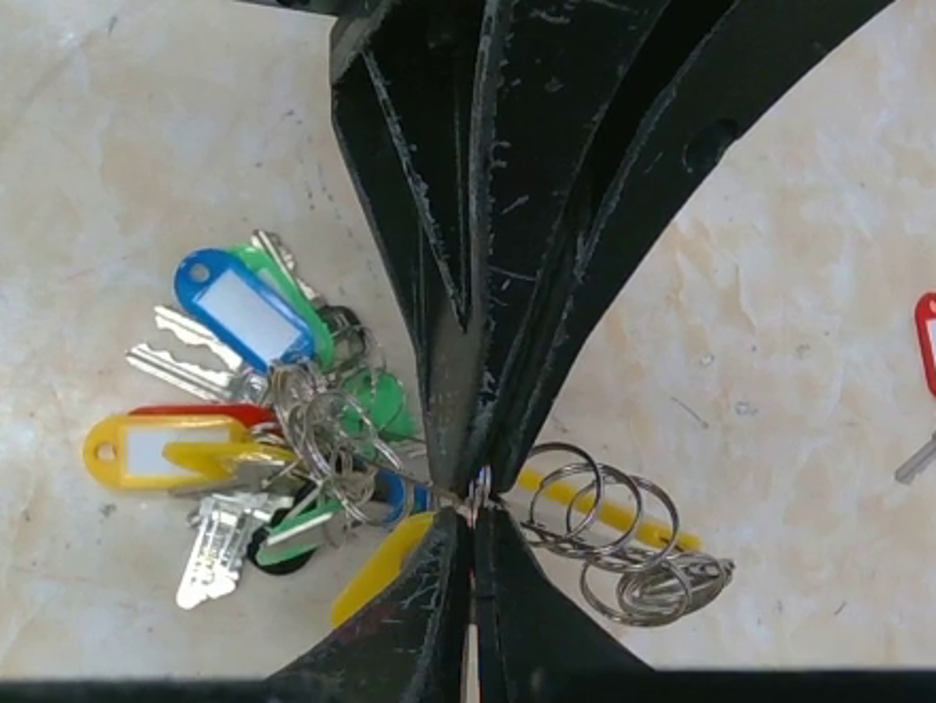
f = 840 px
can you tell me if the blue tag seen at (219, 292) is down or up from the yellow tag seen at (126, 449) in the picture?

up

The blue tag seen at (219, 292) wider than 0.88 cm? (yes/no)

yes

